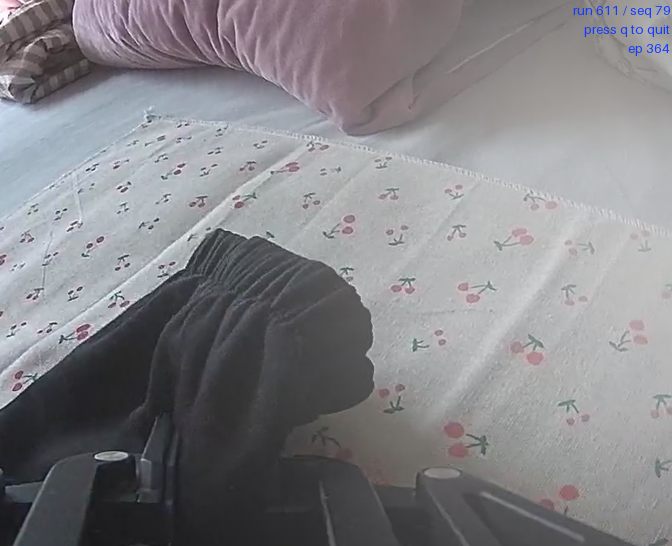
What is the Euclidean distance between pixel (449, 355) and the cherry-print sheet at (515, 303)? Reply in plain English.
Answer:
About 35 mm apart.
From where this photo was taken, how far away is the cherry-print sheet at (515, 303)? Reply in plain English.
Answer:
The depth is 223 mm.
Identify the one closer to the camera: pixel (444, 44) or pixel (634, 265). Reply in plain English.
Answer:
Pixel (634, 265) is closest.
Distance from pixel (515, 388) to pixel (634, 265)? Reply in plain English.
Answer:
Around 78 mm.
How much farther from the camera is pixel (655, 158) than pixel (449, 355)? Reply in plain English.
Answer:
by 64 mm
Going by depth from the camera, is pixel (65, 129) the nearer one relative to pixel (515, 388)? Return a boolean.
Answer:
False
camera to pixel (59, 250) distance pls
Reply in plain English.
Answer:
I'd estimate 342 mm.
